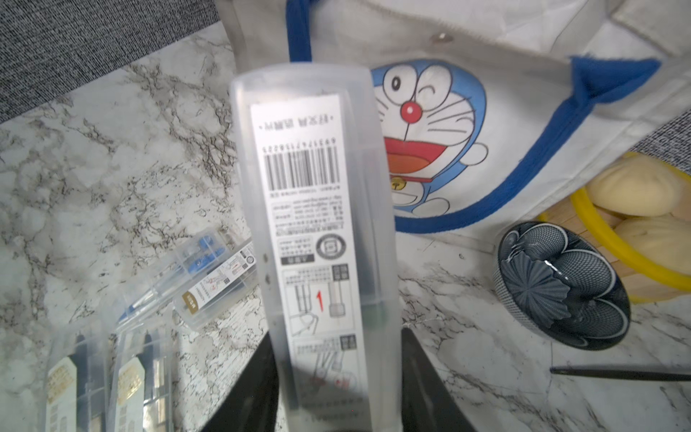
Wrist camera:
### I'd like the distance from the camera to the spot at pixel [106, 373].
22.5 centimetres

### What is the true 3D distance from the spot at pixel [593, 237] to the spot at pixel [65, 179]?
65.7 centimetres

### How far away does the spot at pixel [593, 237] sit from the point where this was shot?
26.1 centimetres

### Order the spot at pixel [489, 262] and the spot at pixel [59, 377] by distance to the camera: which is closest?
the spot at pixel [59, 377]

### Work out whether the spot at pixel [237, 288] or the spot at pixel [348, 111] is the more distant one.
the spot at pixel [237, 288]

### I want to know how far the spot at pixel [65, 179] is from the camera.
33.1 centimetres

